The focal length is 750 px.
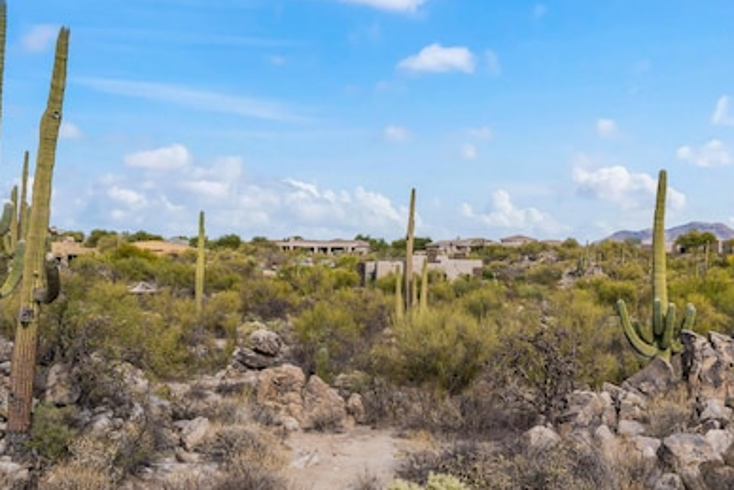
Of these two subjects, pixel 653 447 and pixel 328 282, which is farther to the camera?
pixel 328 282

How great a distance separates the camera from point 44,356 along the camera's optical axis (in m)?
11.4

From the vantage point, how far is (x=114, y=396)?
11259mm

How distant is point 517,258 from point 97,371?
137 ft

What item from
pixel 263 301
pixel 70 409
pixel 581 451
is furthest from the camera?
pixel 263 301

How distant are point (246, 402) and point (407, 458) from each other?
13.0 ft

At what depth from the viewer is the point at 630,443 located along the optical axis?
9886 mm

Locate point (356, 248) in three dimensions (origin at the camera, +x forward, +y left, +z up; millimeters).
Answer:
(67083, 884, -393)

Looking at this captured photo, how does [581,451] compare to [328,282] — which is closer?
[581,451]

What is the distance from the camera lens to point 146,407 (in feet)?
36.4

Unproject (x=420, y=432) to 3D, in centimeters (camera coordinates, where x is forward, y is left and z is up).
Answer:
(1153, -84, -291)

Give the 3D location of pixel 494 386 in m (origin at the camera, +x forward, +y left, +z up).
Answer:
(12.62, -2.17, -2.42)

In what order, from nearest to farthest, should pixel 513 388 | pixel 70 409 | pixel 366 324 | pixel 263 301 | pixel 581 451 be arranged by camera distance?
1. pixel 581 451
2. pixel 70 409
3. pixel 513 388
4. pixel 366 324
5. pixel 263 301

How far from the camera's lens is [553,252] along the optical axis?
51944 millimetres

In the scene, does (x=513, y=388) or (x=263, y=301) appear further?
(x=263, y=301)

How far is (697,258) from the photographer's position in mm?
38877

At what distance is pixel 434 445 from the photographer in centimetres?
1072

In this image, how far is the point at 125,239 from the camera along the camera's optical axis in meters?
52.3

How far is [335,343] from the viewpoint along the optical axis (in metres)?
16.5

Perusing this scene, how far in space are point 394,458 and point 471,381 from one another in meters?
3.39

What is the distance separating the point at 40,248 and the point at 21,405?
79.6 inches

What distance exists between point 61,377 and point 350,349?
6.83 m

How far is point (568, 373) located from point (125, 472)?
6834 millimetres
